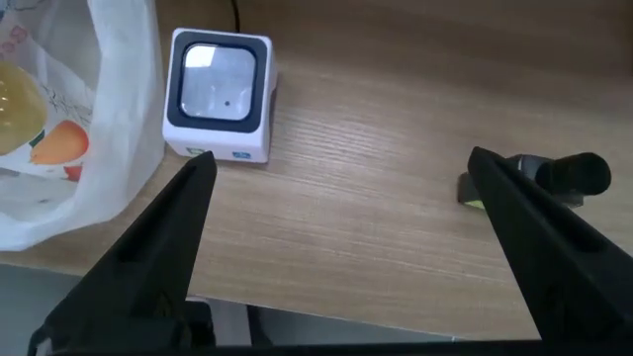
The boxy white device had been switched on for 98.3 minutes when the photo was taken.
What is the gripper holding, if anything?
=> Nothing
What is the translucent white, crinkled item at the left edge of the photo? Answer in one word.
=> Bag
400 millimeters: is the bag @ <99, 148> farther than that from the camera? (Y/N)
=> N.
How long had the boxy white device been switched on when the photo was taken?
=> It had been switched on for 98.3 minutes.
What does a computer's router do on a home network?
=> A router passes data between the devices on the home network and the internet.
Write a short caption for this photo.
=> An open black gripper hovers over a wooden surface with a boxy white device, a plastic bag and a small black object on it.
